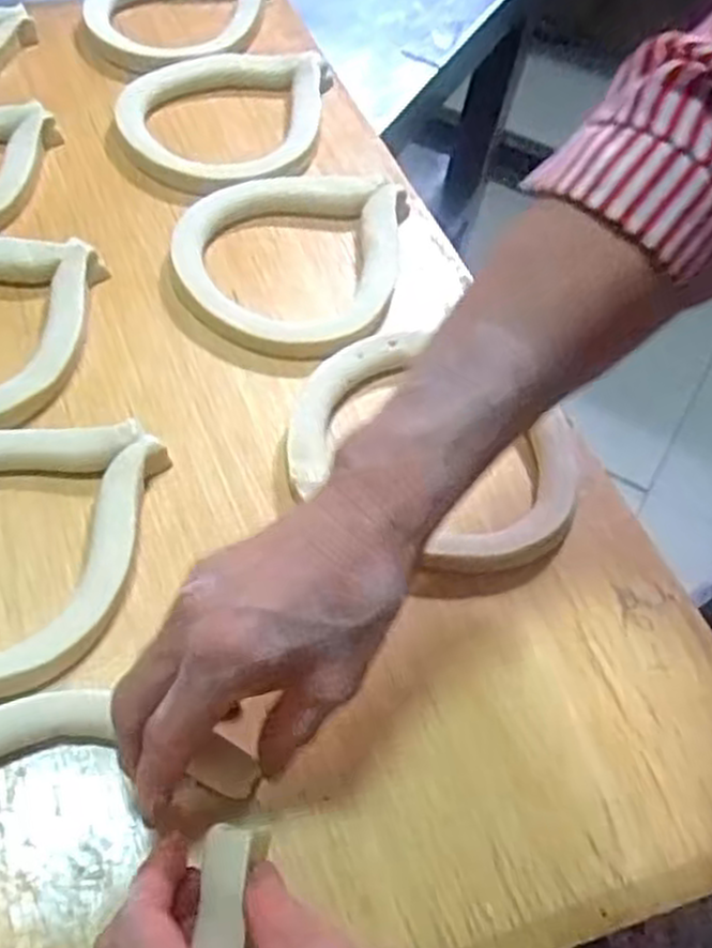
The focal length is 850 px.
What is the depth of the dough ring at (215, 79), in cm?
62.8
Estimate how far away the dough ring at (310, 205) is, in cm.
54.8
